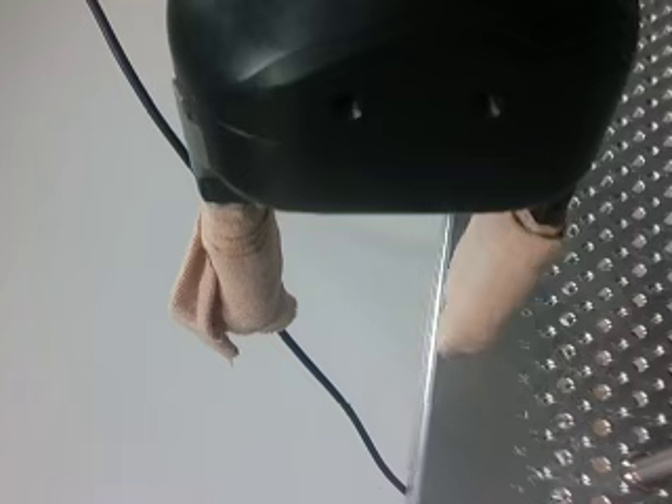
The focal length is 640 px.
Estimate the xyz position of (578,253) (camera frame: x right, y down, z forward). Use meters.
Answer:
(0.149, 0.001, 0.394)

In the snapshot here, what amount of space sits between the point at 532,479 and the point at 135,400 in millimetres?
861

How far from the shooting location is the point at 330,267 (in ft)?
3.678

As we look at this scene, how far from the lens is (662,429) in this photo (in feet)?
1.137

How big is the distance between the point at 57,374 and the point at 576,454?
3.135 ft

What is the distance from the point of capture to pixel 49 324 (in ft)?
3.660

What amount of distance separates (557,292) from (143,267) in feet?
3.027

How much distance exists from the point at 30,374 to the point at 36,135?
0.503 m

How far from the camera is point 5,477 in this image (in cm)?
100.2

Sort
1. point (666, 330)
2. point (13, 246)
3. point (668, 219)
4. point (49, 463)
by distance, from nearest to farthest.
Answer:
point (666, 330) < point (668, 219) < point (49, 463) < point (13, 246)

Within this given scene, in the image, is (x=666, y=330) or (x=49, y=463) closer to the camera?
(x=666, y=330)

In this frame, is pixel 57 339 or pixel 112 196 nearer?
pixel 57 339

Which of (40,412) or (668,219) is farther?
(40,412)

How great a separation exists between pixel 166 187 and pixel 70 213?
7.30 inches

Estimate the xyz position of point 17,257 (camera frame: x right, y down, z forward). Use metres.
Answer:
(-0.584, 0.010, 1.172)

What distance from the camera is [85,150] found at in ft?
4.204

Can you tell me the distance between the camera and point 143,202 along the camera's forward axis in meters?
1.227

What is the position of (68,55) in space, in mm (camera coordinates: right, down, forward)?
(-579, -424, 1394)

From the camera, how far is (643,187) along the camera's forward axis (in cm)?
41.5

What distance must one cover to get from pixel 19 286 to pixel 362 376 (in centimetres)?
63.7

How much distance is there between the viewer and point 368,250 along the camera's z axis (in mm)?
1137

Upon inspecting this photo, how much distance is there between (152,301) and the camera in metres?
1.139

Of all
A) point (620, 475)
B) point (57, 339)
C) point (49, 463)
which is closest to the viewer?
point (620, 475)
